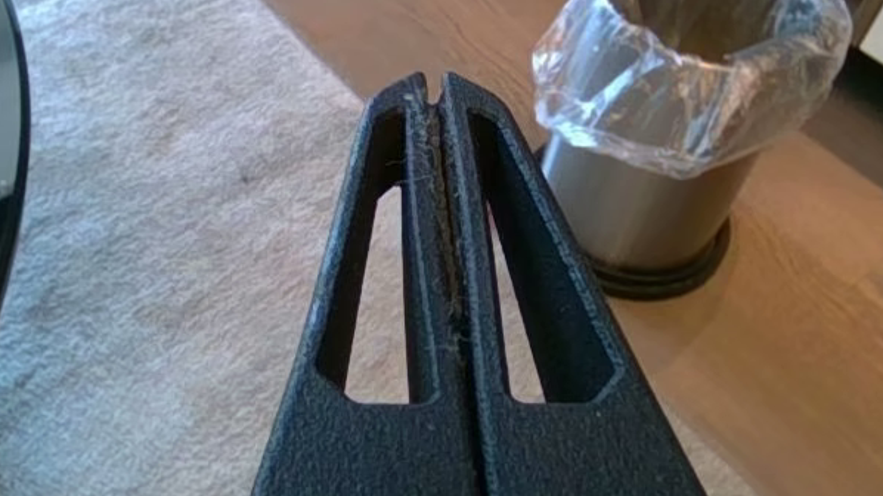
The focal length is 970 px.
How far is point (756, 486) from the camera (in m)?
0.857
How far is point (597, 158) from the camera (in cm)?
90.6
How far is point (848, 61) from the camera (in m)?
1.260
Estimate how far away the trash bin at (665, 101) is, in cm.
83.0
